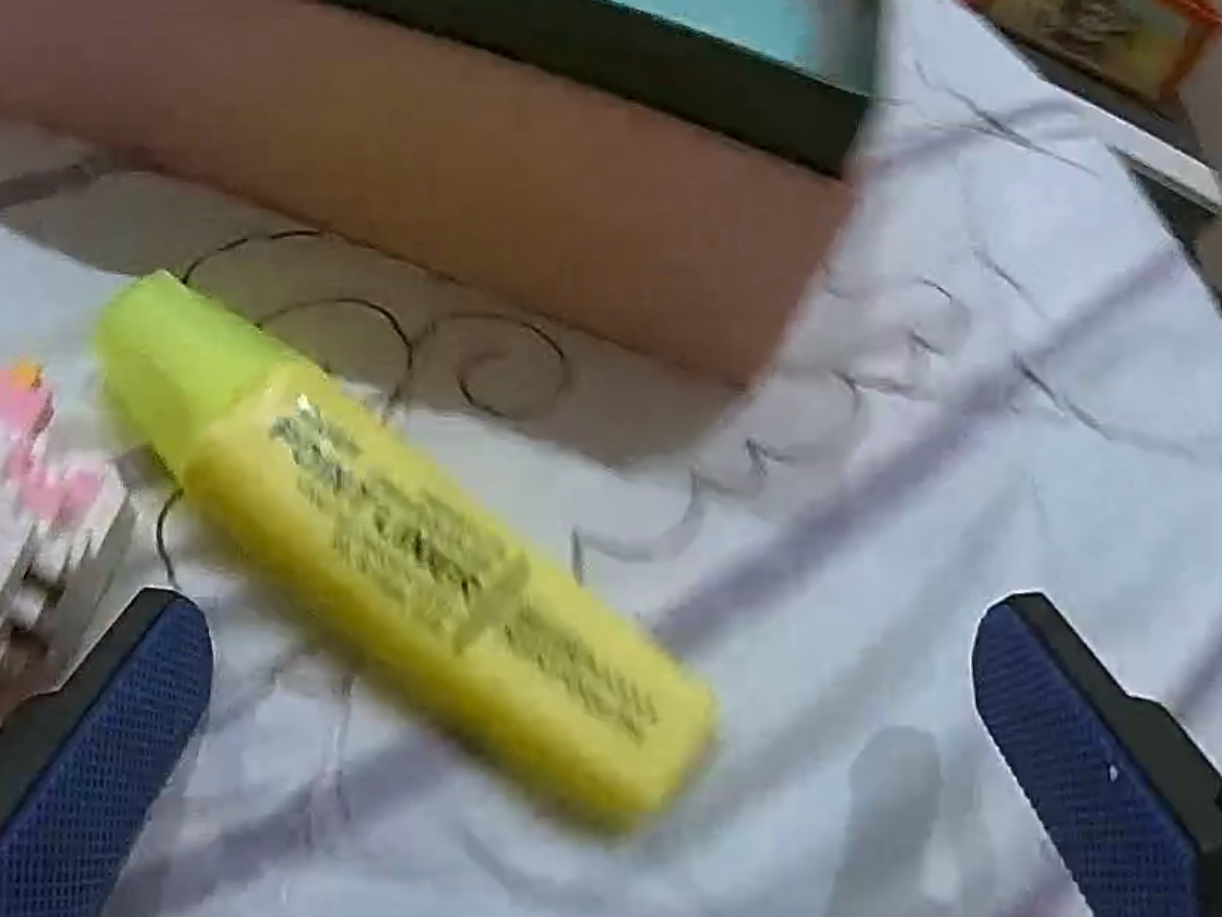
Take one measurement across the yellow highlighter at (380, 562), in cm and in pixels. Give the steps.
Physical span: about 2.4 cm
Endpoints: (329, 626), (449, 478)
Span in pixels = sqrt((449 - 329)^2 + (626 - 478)^2) = 191 px
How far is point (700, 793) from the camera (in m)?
0.106
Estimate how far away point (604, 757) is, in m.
0.097
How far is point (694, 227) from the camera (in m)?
0.131
